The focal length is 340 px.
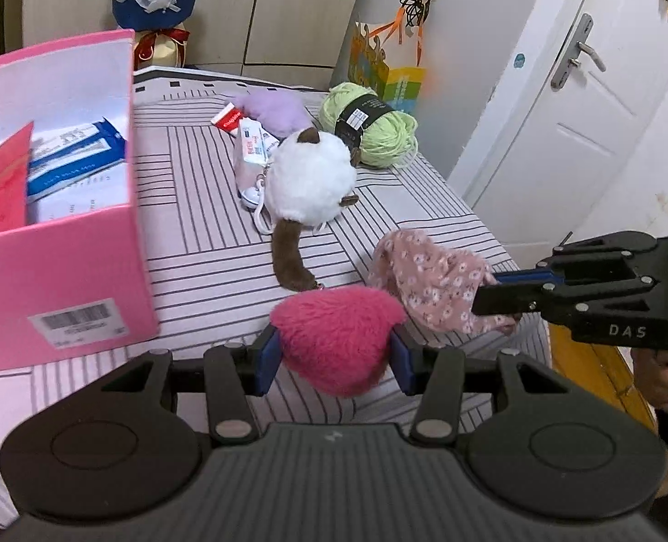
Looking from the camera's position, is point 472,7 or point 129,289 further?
point 472,7

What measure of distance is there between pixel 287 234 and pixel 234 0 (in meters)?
0.906

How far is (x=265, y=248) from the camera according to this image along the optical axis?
0.867 feet

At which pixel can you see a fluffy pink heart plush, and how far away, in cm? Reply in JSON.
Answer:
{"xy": [335, 338], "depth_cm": 14.0}

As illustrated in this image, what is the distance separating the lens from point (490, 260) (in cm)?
34.4

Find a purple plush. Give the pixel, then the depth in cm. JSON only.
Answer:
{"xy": [272, 112], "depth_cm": 34.3}

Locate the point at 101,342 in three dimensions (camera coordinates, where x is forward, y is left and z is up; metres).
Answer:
(0.160, 0.133, -0.043)

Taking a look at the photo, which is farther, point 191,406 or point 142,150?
point 142,150

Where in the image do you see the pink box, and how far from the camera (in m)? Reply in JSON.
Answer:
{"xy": [57, 261], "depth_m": 0.103}

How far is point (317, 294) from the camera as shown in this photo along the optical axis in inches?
6.19

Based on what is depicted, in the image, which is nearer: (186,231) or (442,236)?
(186,231)

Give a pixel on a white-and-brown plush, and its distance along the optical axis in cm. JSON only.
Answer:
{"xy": [309, 183], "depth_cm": 25.2}

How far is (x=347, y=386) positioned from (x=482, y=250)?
27.0 cm

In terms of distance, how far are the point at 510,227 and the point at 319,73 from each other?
859 mm

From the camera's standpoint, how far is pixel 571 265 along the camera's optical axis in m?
0.182

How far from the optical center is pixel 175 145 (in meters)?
0.312

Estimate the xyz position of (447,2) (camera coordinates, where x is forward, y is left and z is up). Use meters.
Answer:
(0.609, -0.284, 0.652)

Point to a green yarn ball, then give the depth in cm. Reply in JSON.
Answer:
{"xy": [374, 128], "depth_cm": 34.2}

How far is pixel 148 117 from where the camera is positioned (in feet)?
1.089

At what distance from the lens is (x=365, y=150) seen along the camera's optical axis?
1.167 ft

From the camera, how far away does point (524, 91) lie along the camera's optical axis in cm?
60.0

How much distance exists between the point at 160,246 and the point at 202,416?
132 millimetres

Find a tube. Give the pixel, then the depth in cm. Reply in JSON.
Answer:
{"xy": [251, 151], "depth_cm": 27.3}
